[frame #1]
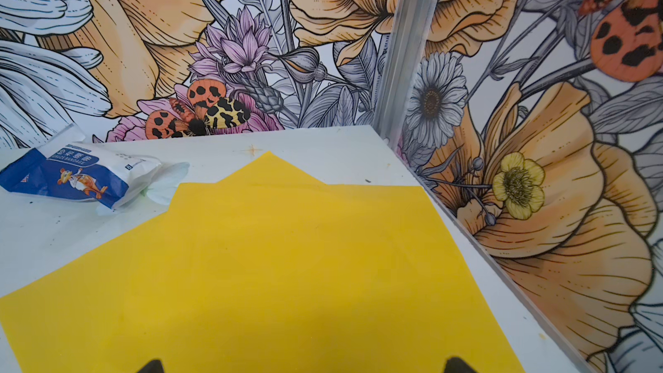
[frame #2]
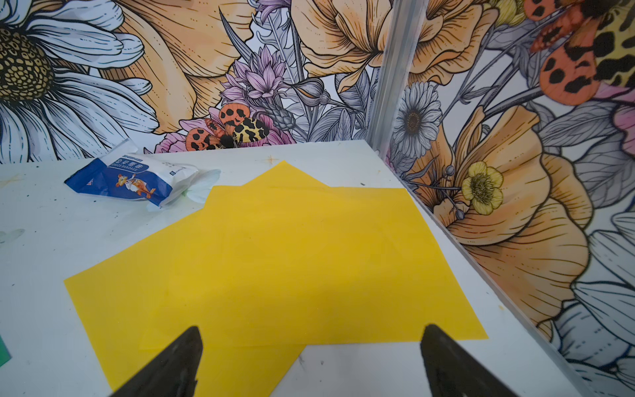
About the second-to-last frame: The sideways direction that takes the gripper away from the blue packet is right.
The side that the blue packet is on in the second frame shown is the left.
